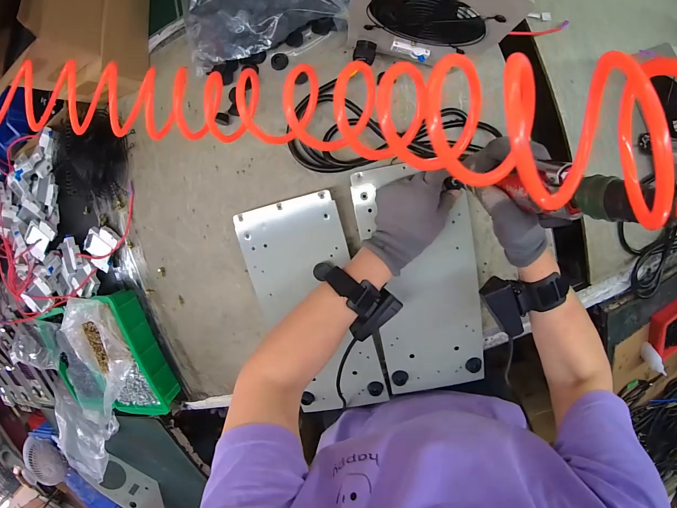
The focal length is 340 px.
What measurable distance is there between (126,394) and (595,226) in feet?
2.98

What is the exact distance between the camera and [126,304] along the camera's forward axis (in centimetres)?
49.3

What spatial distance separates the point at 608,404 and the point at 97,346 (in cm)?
77.9

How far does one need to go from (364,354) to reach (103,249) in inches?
19.10

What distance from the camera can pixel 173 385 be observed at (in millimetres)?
557

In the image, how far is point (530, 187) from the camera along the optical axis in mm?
128

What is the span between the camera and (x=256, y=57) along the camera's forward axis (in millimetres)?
401

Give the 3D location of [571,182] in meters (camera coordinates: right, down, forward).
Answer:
(0.126, -0.037, 0.146)

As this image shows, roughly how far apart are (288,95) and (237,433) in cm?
29.1

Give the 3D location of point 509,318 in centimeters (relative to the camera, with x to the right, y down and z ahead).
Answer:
(18.4, 7.3, 32.4)

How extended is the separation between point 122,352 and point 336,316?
1.381 ft

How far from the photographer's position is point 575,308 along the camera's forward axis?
0.28m

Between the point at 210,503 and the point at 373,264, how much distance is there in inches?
11.48

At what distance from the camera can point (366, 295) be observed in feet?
1.18

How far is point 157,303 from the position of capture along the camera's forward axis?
1.785ft

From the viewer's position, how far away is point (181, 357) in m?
0.56

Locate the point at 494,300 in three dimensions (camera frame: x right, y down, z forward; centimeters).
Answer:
(16.0, 5.0, 31.7)

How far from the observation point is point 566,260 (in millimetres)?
712
